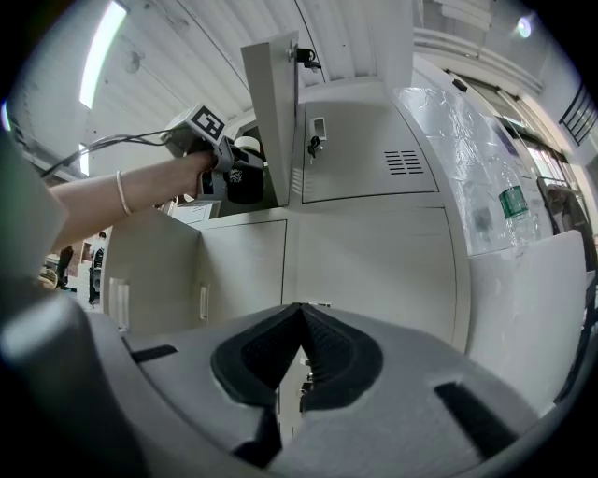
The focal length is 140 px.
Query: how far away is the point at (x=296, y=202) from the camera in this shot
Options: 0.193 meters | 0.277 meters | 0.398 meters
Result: 0.277 meters
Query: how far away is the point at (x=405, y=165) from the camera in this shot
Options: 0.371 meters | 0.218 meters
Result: 0.218 meters
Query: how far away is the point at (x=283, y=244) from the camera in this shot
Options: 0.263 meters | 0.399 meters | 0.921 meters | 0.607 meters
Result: 0.263 meters
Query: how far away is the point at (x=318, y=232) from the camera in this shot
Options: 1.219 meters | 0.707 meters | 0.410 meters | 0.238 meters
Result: 0.238 meters
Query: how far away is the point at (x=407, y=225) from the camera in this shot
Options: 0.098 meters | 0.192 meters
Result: 0.192 meters
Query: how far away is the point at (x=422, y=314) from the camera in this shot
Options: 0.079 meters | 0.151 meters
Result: 0.151 meters
